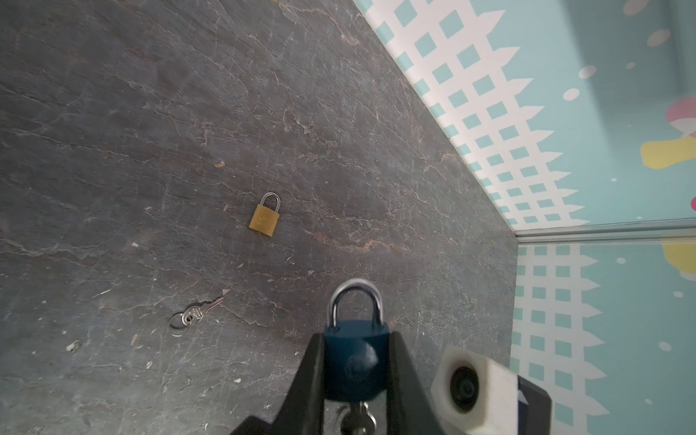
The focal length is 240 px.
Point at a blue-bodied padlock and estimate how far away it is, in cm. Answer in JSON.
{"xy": [356, 340], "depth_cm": 8.4}
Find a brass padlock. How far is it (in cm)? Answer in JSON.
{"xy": [264, 221], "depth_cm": 24.5}
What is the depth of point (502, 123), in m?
0.502
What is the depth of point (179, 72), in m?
0.223
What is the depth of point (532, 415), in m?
0.112
